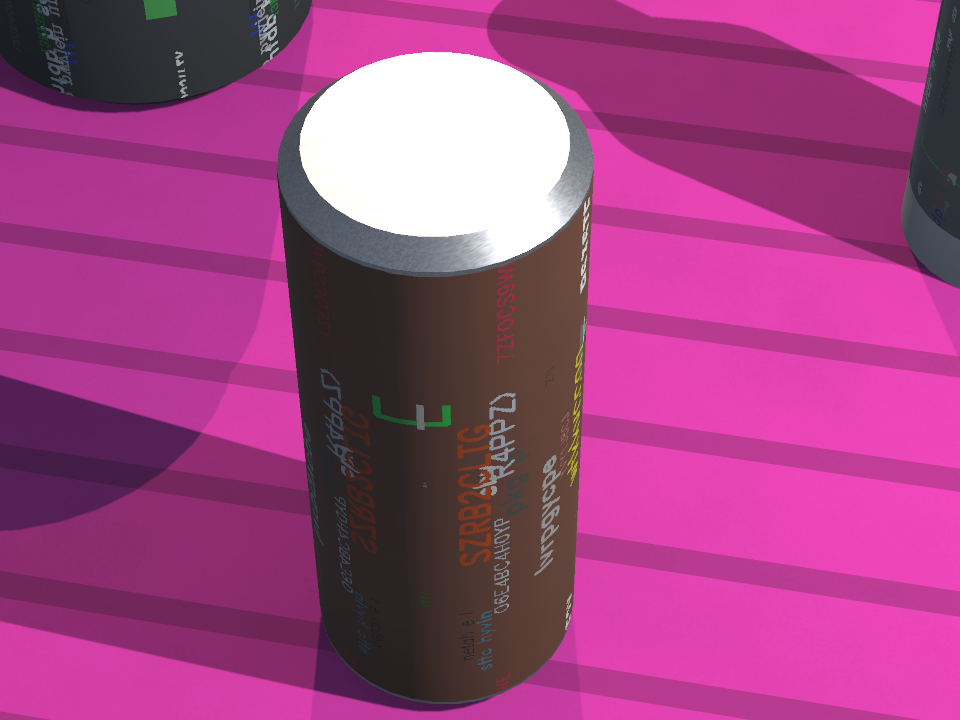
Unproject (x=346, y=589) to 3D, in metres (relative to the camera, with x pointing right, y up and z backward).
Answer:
(-0.026, -0.045, -0.432)

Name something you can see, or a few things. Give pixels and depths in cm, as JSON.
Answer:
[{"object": "can", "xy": [440, 365], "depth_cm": 37.1}]

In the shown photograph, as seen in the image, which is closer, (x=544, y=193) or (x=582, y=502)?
(x=544, y=193)

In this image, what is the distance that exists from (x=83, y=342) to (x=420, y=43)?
0.432 feet

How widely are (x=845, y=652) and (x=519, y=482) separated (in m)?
0.099

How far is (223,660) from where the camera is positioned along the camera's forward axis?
461 millimetres

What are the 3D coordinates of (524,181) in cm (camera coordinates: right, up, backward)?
(0.7, 2.9, -36.2)

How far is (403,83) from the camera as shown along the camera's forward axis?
0.378m

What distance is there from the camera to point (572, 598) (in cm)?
45.9

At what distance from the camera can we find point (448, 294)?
1.174 feet

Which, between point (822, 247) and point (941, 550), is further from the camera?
point (822, 247)

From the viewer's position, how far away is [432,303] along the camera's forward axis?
1.180ft

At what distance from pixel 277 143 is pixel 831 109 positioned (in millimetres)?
143

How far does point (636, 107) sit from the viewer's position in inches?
22.56

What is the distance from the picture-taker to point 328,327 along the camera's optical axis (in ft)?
1.228

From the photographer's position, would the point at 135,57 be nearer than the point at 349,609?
No

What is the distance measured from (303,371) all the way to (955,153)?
184 mm

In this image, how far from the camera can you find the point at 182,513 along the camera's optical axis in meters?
0.486
